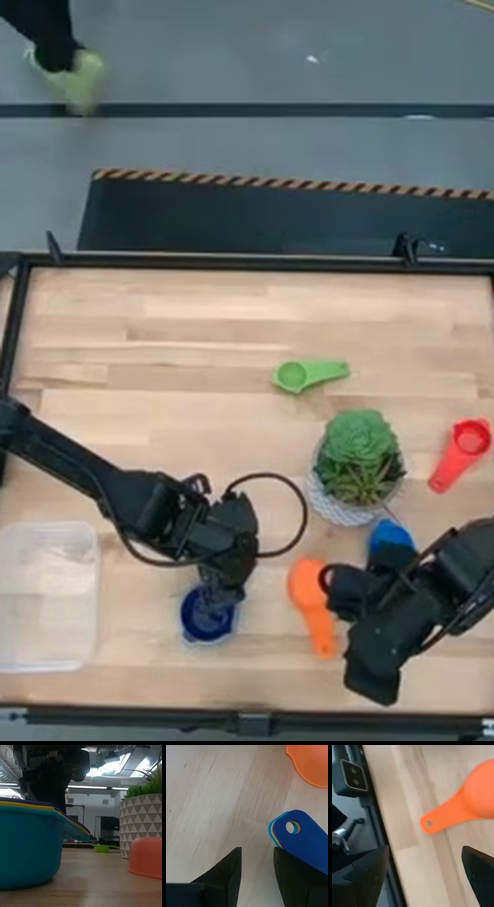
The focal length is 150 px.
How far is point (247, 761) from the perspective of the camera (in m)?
0.15

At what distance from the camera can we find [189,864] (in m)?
0.14

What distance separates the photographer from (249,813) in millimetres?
150

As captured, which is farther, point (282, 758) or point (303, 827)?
point (282, 758)

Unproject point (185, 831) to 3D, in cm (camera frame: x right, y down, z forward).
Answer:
(-5.9, 0.5, 14.1)

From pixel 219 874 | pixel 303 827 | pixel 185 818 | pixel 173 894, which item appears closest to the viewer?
pixel 173 894

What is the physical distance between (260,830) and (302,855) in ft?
0.19

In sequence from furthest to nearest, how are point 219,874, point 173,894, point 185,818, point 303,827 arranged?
point 185,818
point 303,827
point 219,874
point 173,894

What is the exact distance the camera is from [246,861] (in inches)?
5.82

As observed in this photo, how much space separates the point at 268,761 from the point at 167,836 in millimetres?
125

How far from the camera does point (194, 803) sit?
0.468ft

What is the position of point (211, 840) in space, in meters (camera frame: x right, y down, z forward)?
(-0.034, 0.014, 0.144)

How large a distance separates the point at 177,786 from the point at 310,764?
5.04 inches

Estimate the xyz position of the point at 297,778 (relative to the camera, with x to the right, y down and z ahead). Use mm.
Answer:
(54, -50, 158)

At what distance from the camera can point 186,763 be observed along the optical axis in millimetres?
143

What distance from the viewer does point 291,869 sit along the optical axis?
0.242 ft

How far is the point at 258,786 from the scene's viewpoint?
0.15 metres

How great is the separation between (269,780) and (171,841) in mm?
114

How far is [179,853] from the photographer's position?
0.14 m

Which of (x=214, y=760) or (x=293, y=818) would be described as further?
(x=214, y=760)

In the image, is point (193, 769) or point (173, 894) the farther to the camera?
point (193, 769)

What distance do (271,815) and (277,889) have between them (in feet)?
0.25
